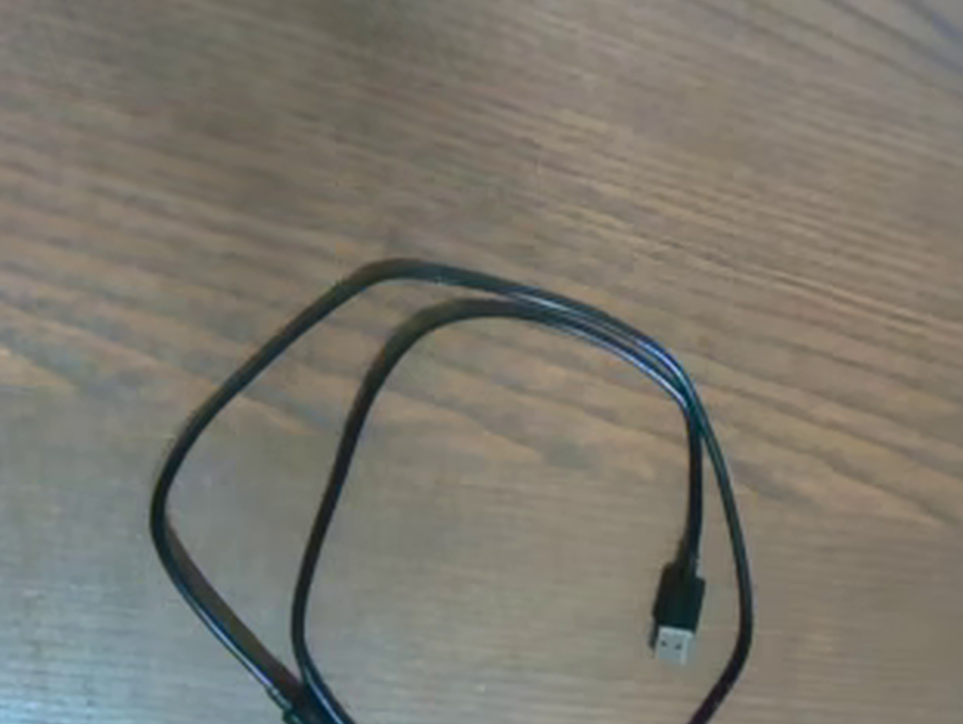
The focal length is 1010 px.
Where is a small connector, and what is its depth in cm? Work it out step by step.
Pixel: (681, 588)
Endpoints: (665, 661), (686, 567)
Apparent size = sqrt((686 - 665)^2 + (661 - 567)^2) = 96 px
Actual size ≈ 3.7 cm
Depth = focal length * actual size / apparent size = 1010 * 3.7 / 96 = 38.9 cm
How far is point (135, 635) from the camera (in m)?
0.324
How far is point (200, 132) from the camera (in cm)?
34.1
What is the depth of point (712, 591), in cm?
39.6
